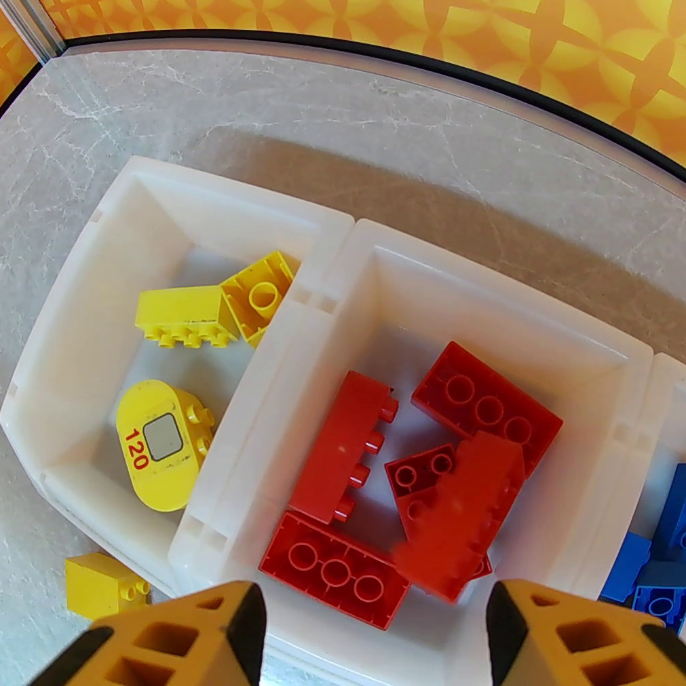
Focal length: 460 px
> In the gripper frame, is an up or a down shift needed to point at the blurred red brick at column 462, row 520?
It's down.
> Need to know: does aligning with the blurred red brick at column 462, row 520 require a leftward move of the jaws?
nope
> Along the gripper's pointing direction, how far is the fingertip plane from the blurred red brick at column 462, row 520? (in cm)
6.6 centimeters more.
